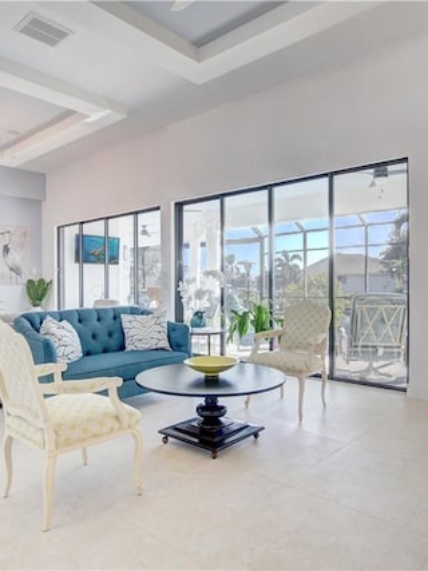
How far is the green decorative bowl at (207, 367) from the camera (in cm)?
298.2
